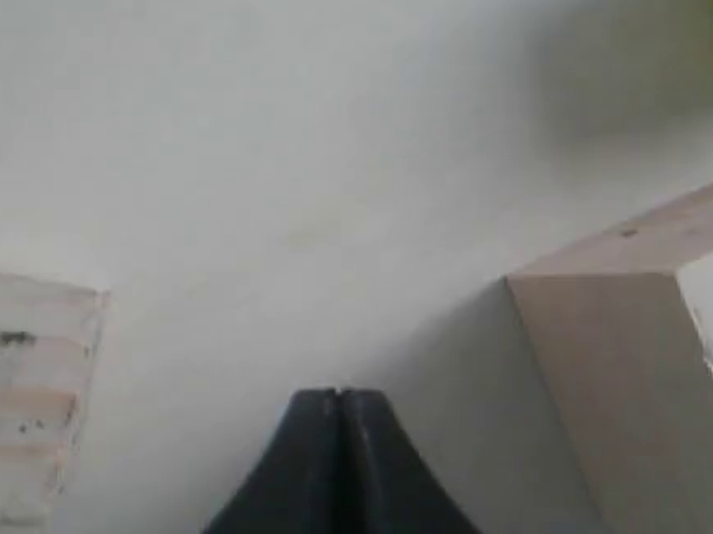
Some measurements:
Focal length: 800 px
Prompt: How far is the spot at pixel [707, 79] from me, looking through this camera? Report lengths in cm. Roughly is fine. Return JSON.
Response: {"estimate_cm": 26}

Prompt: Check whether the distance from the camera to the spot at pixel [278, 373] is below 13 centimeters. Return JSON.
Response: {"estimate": false}

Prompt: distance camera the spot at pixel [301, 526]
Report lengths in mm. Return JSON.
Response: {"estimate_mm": 81}

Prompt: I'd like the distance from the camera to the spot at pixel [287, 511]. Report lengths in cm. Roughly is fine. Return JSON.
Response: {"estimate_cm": 8}

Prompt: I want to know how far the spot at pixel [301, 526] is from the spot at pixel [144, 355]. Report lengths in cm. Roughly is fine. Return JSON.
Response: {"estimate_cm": 14}

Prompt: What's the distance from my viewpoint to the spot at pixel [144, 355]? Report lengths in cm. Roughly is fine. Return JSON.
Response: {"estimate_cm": 21}

